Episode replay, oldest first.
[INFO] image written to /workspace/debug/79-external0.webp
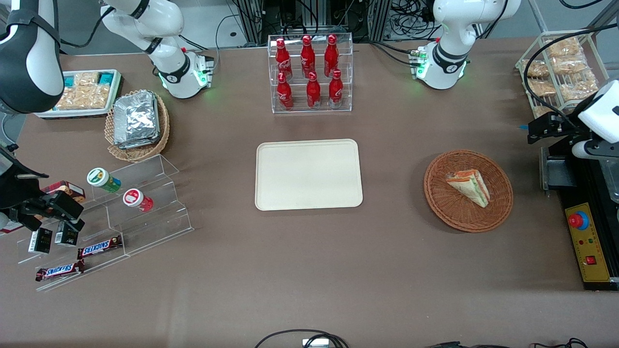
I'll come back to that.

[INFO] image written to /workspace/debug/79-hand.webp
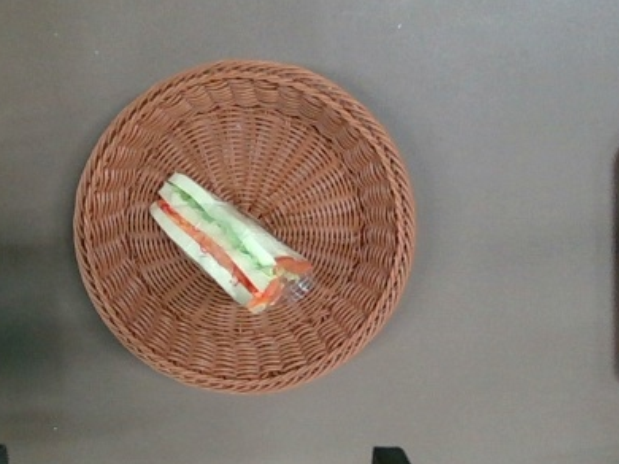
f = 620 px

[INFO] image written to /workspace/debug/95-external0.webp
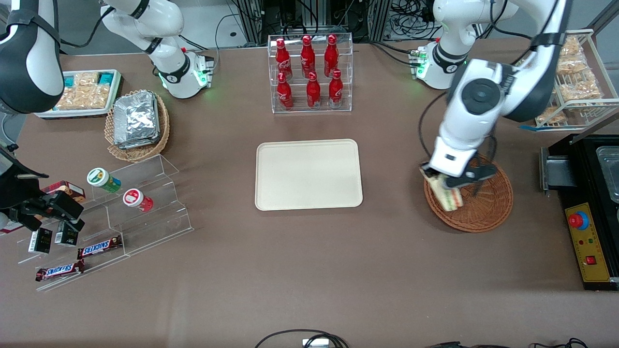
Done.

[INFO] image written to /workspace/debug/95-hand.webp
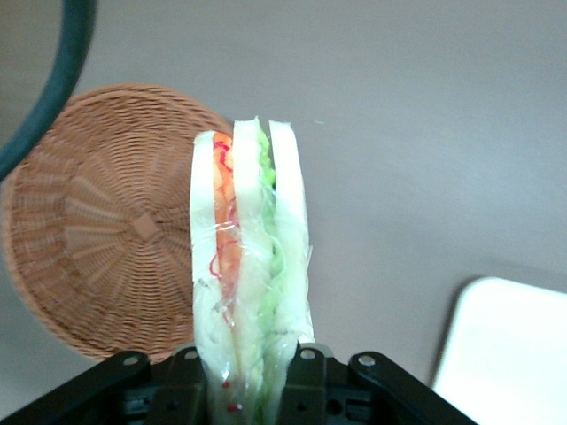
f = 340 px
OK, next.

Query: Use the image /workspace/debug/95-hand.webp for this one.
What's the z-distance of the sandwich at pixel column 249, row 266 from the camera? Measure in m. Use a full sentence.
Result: The range from the camera to the sandwich at pixel column 249, row 266 is 0.130 m.
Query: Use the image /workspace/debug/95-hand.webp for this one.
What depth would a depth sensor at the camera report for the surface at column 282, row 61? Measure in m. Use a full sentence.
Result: The depth at the surface at column 282, row 61 is 0.372 m.
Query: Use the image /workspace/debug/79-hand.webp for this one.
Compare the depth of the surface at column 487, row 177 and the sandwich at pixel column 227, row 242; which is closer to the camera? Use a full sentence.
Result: Between the surface at column 487, row 177 and the sandwich at pixel column 227, row 242, the one that comes first in depth is the sandwich at pixel column 227, row 242.
